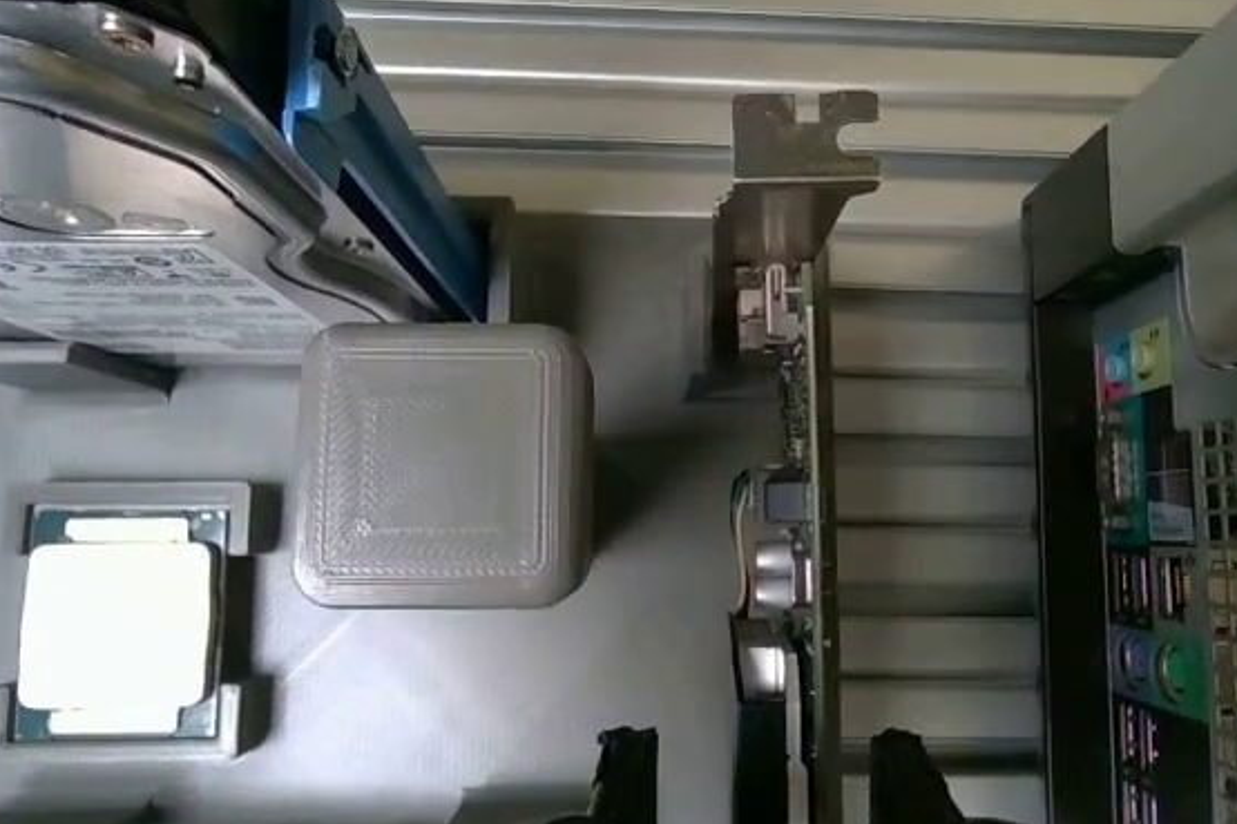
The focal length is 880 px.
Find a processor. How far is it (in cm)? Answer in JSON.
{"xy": [121, 628], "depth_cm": 20.2}
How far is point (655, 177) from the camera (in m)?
0.24
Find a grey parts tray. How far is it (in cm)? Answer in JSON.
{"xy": [630, 374], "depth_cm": 23.0}
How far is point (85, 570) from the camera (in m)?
0.20
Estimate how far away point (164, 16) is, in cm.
8.4
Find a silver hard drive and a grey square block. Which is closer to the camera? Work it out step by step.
Silver hard drive: pixel (137, 215), depth ≈ 11.9 cm
Grey square block: pixel (445, 465), depth ≈ 8.5 cm
Depths: 8.5 < 11.9
Answer: grey square block
